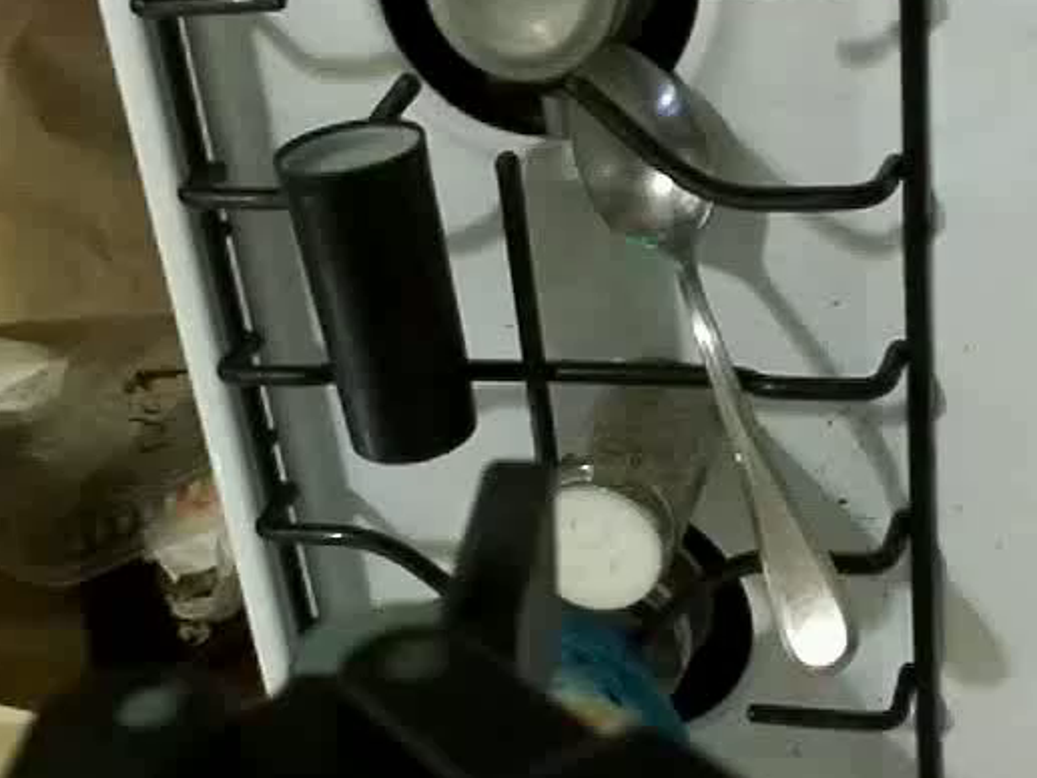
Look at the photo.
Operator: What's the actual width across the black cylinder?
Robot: 3.7 centimeters.
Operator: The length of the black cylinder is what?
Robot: 9.8 centimeters.
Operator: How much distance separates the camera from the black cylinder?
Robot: 38.3 centimeters.
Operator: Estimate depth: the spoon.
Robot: 43.7 centimeters.
